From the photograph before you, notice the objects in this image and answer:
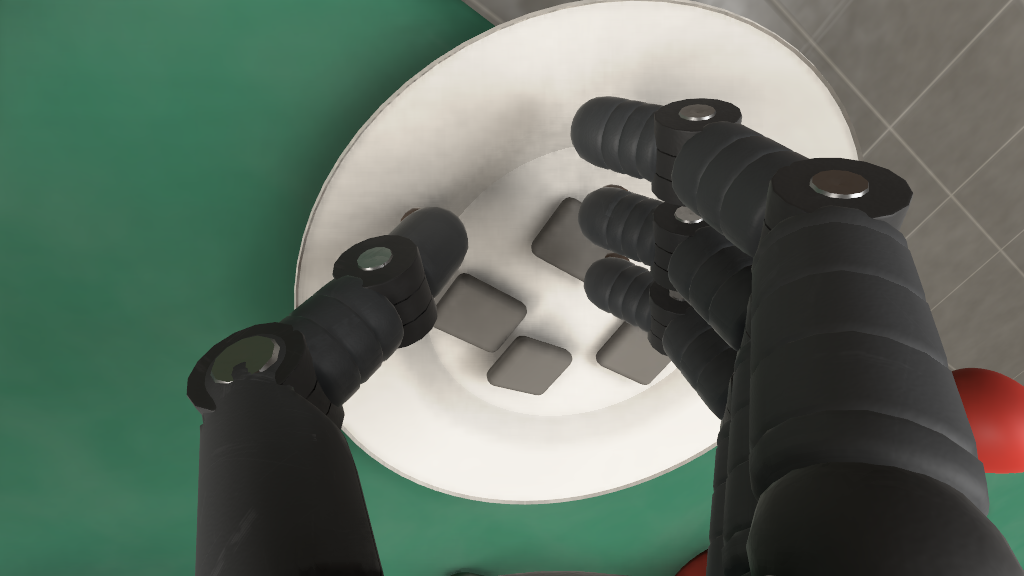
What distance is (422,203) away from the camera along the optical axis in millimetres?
140

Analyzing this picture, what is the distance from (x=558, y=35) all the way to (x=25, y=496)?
0.803ft

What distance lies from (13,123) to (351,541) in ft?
0.455

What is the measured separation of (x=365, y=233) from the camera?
0.140 meters

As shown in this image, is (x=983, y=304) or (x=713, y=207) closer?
(x=713, y=207)

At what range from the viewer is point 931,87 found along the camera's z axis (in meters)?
1.047

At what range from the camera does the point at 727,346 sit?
0.112 meters

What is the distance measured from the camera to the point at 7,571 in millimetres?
206

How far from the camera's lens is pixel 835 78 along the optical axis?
3.272 ft

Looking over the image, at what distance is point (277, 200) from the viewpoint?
14.7 centimetres

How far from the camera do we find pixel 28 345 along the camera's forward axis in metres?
0.157

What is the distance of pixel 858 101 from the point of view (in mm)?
1033

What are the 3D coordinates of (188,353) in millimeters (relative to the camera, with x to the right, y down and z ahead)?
(-108, 22, 169)

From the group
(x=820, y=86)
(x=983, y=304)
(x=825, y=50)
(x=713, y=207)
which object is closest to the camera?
(x=713, y=207)

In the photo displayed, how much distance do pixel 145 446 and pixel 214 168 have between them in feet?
0.376

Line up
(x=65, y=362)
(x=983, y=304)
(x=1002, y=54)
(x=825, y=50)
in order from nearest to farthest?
(x=65, y=362) → (x=825, y=50) → (x=1002, y=54) → (x=983, y=304)

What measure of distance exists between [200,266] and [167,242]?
11 millimetres

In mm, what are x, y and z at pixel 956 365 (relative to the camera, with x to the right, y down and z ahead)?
(1382, 241, 1574)

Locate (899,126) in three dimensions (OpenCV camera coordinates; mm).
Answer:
(828, -345, 1082)

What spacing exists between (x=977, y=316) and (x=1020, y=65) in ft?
2.430

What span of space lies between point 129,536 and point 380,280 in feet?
0.639

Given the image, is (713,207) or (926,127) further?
(926,127)
